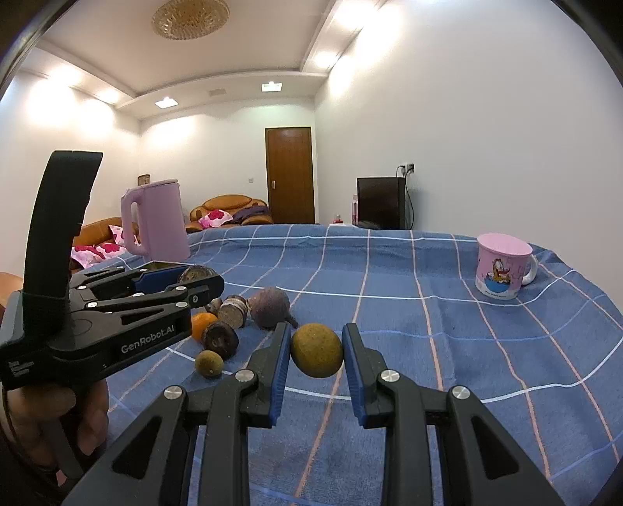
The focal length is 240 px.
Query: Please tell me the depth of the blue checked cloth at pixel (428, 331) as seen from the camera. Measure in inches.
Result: 9
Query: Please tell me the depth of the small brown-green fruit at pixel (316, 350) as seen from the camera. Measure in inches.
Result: 4
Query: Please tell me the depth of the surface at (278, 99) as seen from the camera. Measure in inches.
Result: 149
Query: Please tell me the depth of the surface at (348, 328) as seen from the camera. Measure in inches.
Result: 4
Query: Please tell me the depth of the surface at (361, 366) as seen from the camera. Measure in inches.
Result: 3
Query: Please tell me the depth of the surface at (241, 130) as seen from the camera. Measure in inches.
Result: 150
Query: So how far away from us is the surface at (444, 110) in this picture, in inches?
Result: 42
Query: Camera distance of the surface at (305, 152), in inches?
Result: 167
